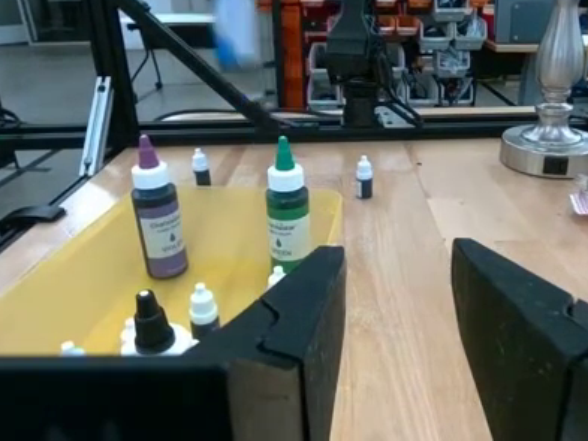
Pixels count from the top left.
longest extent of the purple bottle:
119 mm
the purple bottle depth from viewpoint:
383 mm
